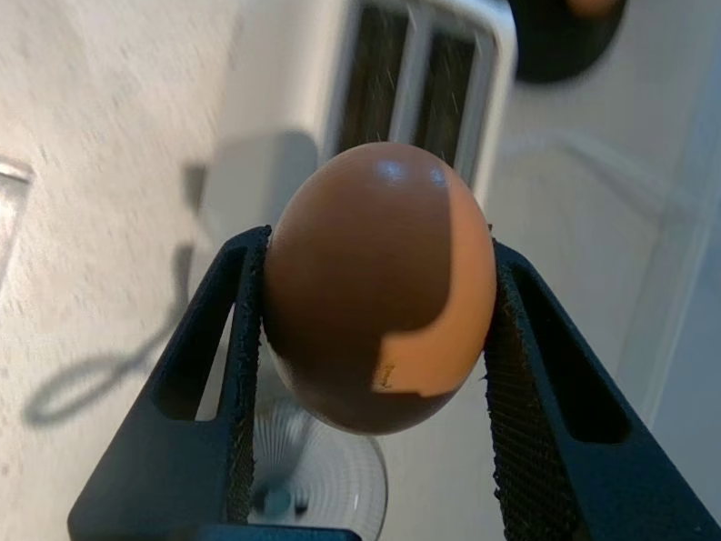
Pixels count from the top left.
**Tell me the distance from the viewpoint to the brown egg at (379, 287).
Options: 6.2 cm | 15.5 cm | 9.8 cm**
9.8 cm

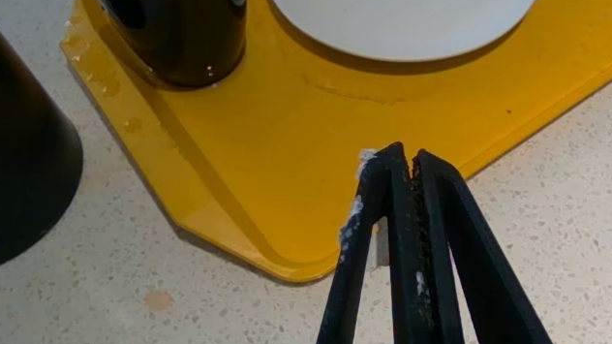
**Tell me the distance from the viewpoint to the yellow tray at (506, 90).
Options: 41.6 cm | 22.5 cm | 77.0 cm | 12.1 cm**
41.6 cm

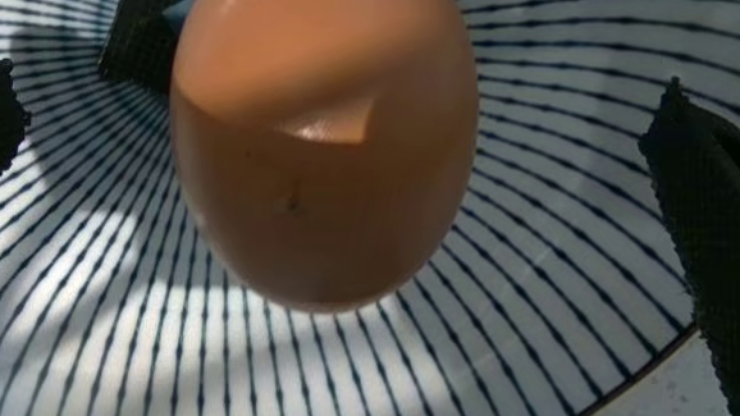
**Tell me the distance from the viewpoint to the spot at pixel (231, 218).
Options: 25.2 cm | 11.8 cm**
11.8 cm

